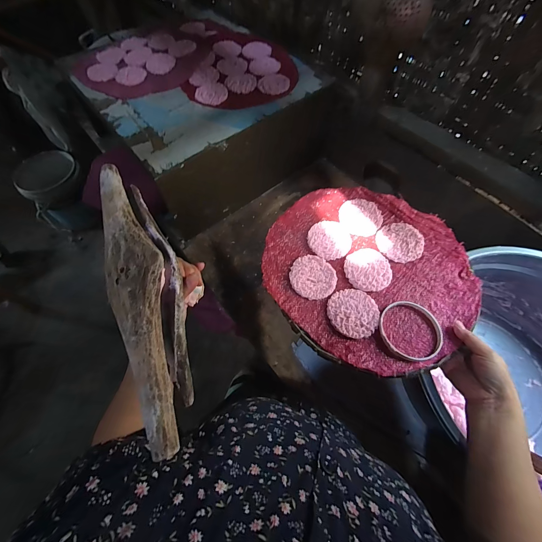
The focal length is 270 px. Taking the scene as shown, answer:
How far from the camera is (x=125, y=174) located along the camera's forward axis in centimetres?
94.7

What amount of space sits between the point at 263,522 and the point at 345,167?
0.850 metres

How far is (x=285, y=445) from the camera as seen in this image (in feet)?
0.957

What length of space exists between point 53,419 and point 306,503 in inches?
66.32

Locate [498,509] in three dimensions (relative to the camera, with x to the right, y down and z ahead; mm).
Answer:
(254, 265, 325)

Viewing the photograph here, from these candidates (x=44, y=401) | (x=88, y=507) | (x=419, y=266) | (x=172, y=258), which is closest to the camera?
(x=88, y=507)

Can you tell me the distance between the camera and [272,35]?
0.954 meters

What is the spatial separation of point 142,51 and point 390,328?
0.952m

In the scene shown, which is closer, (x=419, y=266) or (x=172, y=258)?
(x=172, y=258)

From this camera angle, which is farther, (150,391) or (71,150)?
(71,150)

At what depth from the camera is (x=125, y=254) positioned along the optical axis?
0.274 metres

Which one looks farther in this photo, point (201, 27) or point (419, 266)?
point (201, 27)

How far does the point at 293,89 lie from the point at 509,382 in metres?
0.711

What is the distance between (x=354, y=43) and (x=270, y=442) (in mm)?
1028

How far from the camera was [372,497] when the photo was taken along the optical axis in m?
0.275

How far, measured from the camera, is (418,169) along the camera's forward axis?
74.5 cm

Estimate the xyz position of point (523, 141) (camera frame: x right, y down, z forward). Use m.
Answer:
(0.580, -0.300, 0.633)

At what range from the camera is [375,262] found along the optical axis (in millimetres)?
480

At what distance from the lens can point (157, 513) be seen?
200 mm

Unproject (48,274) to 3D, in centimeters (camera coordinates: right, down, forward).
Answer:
(-128.3, 1.4, 155.5)

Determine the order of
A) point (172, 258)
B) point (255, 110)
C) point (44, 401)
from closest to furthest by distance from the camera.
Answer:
1. point (172, 258)
2. point (255, 110)
3. point (44, 401)

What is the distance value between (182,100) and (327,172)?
1.527 feet

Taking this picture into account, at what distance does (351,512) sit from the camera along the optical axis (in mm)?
252
